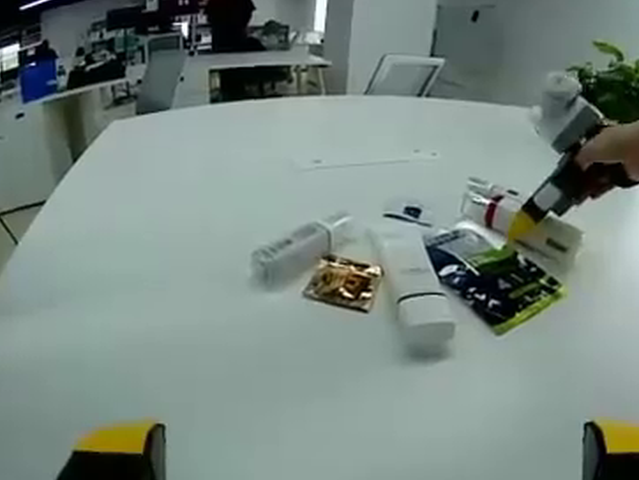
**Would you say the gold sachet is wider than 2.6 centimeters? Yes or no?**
yes

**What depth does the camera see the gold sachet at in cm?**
35.4 centimeters

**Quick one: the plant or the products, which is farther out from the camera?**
the plant

